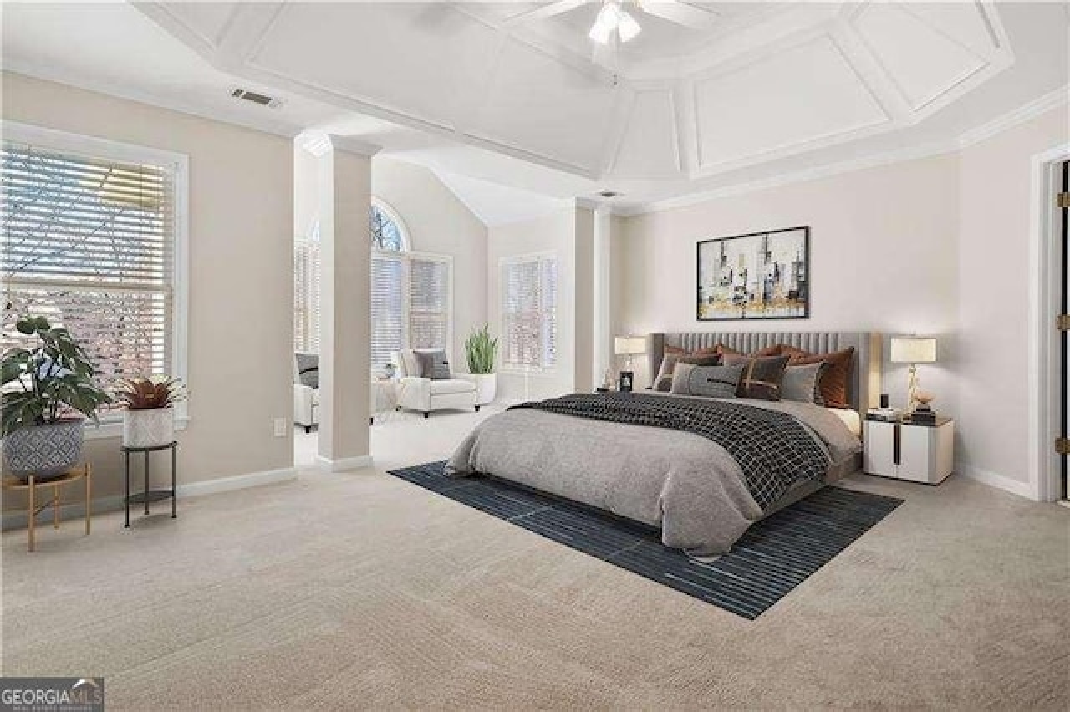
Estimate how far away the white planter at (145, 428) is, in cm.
338.8
